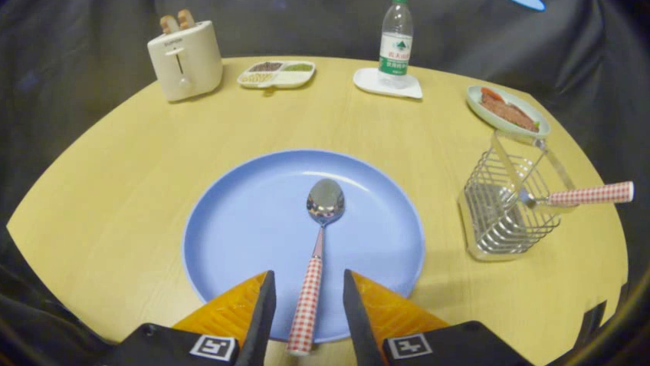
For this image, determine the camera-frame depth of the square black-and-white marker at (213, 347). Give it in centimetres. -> 6.0 centimetres
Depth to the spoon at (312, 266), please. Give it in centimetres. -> 18.0 centimetres
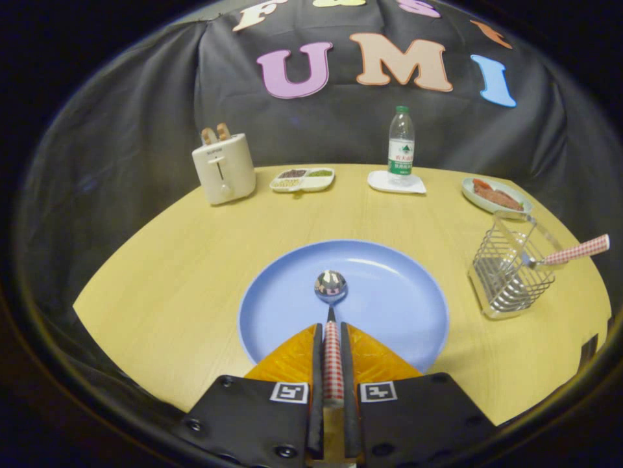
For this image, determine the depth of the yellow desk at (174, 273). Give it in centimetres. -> 30.0 centimetres
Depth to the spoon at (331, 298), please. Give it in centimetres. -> 21.5 centimetres
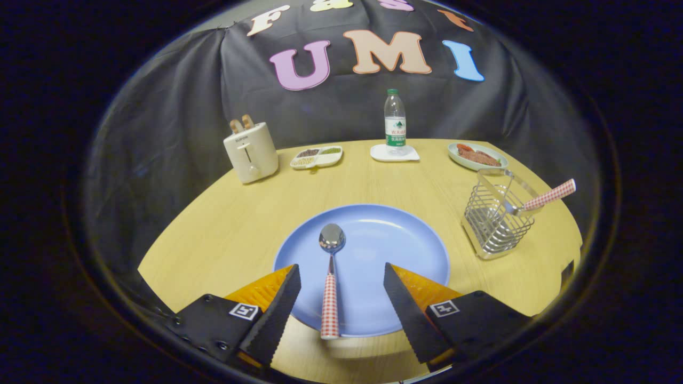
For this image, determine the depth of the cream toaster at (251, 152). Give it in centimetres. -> 42.0 centimetres
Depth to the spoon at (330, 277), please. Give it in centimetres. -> 16.9 centimetres
